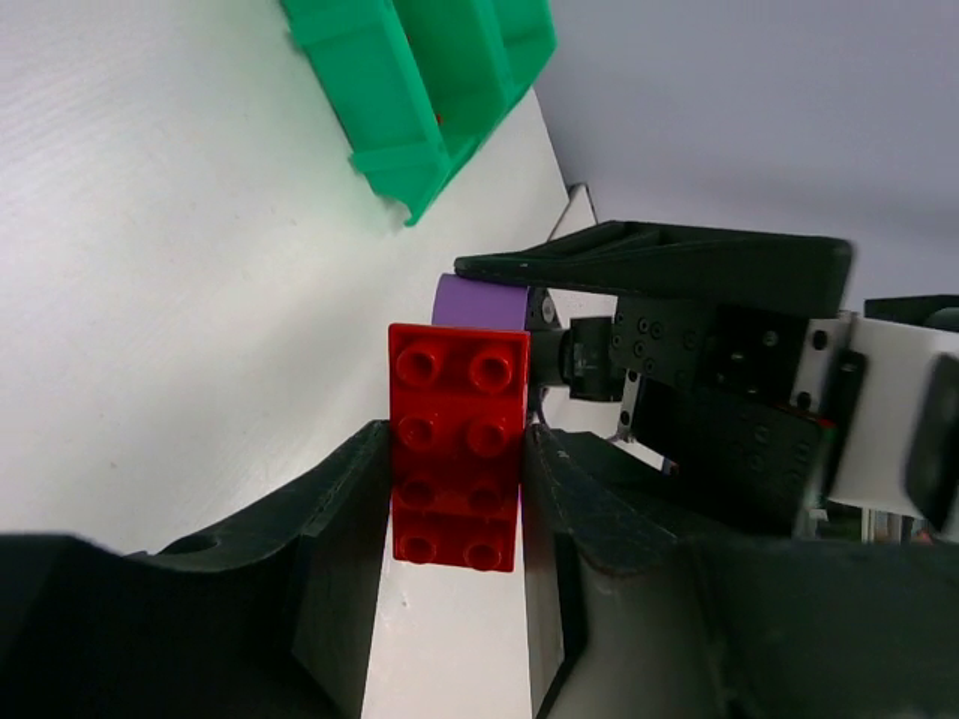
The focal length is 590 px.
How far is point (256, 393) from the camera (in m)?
0.36
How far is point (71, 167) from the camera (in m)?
0.27
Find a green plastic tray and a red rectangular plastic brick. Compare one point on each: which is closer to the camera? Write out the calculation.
Green plastic tray: at (490, 48), depth ≈ 43.4 cm
Red rectangular plastic brick: at (457, 381), depth ≈ 12.8 cm
Compare the depths: 12.8 < 43.4
Closer to the camera: red rectangular plastic brick
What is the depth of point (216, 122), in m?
0.33
